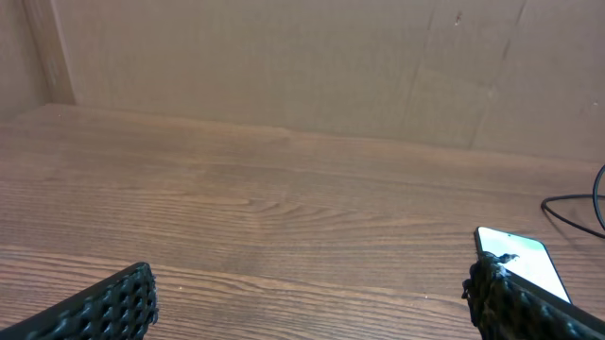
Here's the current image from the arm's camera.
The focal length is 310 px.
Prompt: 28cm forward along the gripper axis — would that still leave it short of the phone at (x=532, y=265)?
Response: No

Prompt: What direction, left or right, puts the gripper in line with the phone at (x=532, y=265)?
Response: From what I can see, right.

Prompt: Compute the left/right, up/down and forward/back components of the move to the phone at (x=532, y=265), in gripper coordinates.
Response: The gripper should go 25.0cm right, 16.7cm down and 18.2cm forward.

